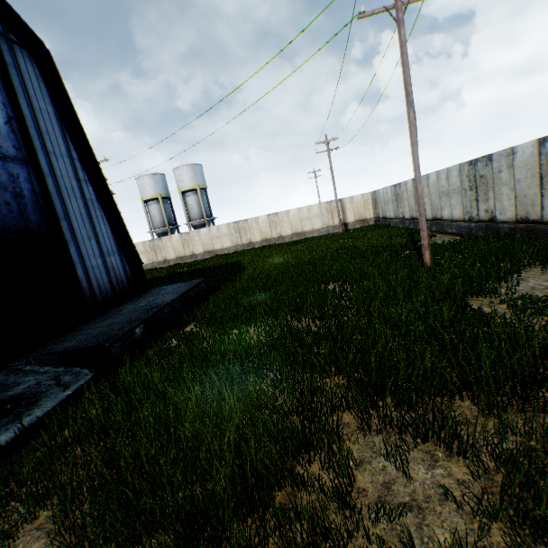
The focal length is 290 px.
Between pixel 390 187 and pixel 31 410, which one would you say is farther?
pixel 390 187

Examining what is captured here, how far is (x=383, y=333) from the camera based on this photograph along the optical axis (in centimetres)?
561

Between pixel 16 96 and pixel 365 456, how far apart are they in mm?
14732

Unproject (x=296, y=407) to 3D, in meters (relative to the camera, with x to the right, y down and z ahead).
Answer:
(0.33, 2.04, 4.39)

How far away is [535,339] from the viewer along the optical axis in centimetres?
434

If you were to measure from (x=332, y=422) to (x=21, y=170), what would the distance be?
41.2 ft

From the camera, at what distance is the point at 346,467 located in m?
3.11

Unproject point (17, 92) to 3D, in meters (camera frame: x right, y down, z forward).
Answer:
(-9.28, -6.56, 10.30)

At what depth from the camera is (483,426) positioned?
326 centimetres

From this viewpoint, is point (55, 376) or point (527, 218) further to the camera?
point (527, 218)

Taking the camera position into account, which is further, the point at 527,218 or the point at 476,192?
the point at 476,192

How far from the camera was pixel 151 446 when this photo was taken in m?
3.86

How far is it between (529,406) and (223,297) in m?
9.72

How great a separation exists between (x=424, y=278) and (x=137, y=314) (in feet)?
31.7

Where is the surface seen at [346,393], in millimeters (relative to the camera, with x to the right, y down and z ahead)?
(1050, 1741, 4211)

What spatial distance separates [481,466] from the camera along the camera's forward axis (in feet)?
10.1

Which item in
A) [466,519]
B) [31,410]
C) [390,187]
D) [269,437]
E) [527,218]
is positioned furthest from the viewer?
[390,187]

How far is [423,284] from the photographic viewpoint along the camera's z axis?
8465 mm

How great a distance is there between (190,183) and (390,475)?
41.2 meters

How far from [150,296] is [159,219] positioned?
31.1 m

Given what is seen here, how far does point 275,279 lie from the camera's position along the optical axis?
13400 mm

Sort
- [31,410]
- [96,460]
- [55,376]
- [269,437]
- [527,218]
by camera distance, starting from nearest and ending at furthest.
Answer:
[269,437] → [96,460] → [31,410] → [55,376] → [527,218]

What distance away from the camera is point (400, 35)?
8951 mm
